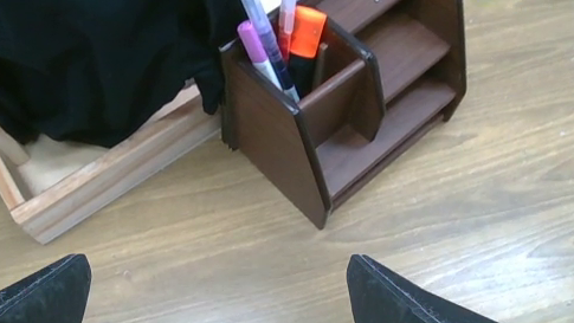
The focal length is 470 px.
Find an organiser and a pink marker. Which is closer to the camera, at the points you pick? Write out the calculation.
Organiser: pixel (394, 79), depth ≈ 39.5 cm
Pink marker: pixel (247, 34), depth ≈ 33.3 cm
Comparison: 33.3 < 39.5
Closer: pink marker
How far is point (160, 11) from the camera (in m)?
0.308
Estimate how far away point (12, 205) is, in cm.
40.7
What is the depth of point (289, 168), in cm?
40.1
